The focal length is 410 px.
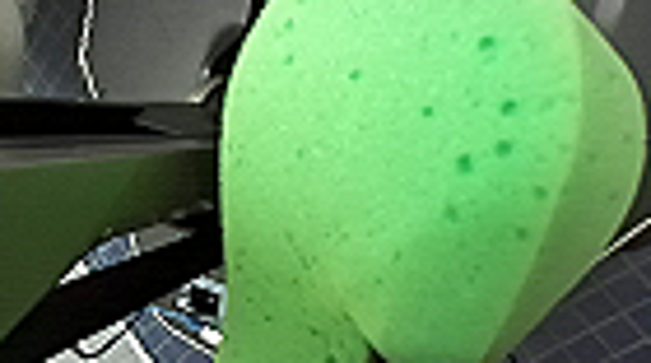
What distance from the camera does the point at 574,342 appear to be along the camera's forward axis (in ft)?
2.121

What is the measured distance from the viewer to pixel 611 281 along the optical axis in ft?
2.000

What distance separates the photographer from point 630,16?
0.325 metres

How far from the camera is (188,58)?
0.462m

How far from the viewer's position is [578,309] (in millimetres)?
635

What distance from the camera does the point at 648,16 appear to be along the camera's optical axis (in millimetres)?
320

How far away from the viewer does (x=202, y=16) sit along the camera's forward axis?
0.455 metres

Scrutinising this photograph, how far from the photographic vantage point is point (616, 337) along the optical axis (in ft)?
2.046

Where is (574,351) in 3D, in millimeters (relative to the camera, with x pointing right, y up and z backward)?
(405, -276, -650)

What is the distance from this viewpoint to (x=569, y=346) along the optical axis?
65.0cm
